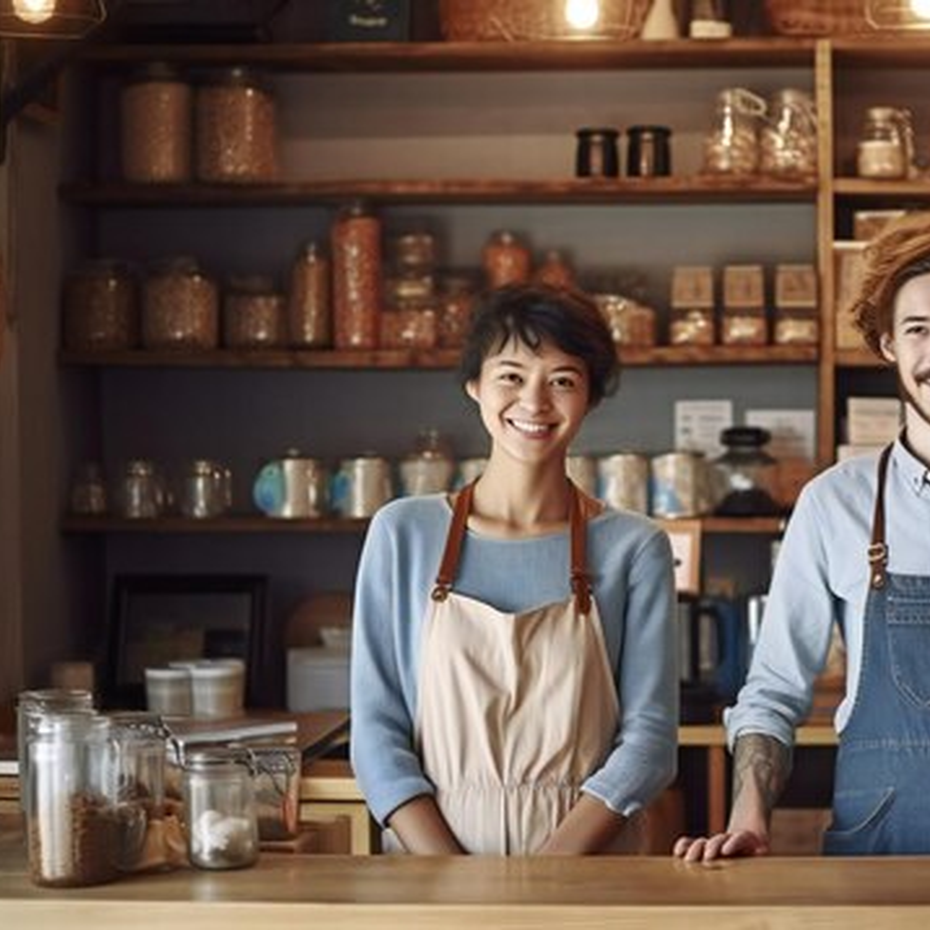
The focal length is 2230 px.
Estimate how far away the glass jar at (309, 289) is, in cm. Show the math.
Edges: (309, 241), (309, 349)
Real span ≈ 25.8 cm
Span in the image = 349 - 241 = 108 px
Distance = focal length · real span / span in the image = 2230 · 25.8 / 108 = 532.7 cm
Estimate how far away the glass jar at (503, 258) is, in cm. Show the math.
Edges: (507, 229), (507, 286)
Real span ≈ 13.8 cm
Span in the image = 286 - 229 = 57 px
Distance = focal length · real span / span in the image = 2230 · 13.8 / 57 = 539.9 cm
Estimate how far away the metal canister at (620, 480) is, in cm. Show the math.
Edges: (632, 452), (632, 512)
Real span ≈ 14.2 cm
Span in the image = 512 - 452 = 60 px
Distance = focal length · real span / span in the image = 2230 · 14.2 / 60 = 527.8 cm
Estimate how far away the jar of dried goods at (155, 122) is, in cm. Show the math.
Edges: (156, 62), (155, 183)
Real span ≈ 28.6 cm
Span in the image = √((156 - 155)² + (183 - 62)²) = 121 px
Distance = focal length · real span / span in the image = 2230 · 28.6 / 121 = 527.1 cm
